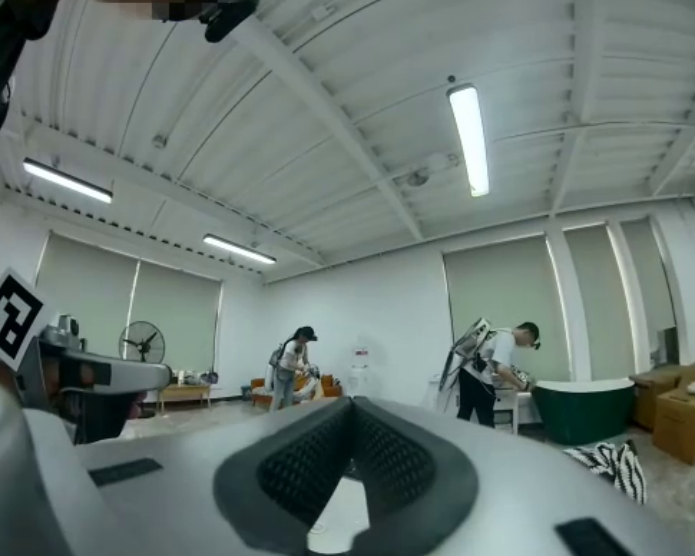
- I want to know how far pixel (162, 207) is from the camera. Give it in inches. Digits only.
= 94.0
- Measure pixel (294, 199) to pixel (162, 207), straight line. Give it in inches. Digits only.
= 73.1
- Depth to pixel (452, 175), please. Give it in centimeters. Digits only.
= 208.7
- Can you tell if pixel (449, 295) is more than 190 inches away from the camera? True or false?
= False.
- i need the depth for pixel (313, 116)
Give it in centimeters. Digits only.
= 152.8
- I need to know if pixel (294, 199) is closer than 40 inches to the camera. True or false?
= False.
